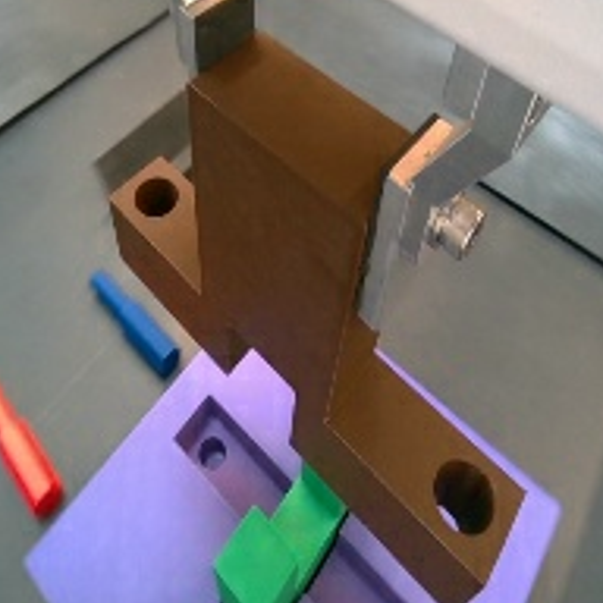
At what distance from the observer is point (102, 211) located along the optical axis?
0.476m

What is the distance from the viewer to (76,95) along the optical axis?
558 millimetres

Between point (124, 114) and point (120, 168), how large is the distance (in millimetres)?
101

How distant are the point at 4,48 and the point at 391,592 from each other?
559 millimetres

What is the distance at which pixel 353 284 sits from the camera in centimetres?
13.2

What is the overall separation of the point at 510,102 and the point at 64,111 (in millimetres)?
564

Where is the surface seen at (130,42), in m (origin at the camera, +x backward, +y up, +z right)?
(-0.611, 0.248, -0.218)

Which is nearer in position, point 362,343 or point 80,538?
point 362,343

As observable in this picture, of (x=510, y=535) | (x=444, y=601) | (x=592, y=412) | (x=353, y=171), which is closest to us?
(x=353, y=171)

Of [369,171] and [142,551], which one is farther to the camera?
[142,551]

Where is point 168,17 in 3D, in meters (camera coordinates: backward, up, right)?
(-0.642, 0.284, -0.178)

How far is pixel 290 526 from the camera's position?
0.283 metres

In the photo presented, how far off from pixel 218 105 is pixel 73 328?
32.9 centimetres

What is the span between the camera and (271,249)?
0.488 feet

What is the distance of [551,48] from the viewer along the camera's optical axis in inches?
2.50

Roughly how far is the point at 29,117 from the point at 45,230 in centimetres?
14.3

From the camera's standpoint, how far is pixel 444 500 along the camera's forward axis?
0.197m

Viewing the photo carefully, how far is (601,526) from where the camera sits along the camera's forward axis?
361 mm

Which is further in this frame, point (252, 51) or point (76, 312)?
point (76, 312)

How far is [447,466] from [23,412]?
1.098 feet

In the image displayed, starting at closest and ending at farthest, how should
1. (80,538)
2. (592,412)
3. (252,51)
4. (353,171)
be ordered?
(353,171) → (252,51) → (80,538) → (592,412)

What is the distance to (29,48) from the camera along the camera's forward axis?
53.5 centimetres

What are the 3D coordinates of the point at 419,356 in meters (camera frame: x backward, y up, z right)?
(-0.418, -0.034, 0.097)
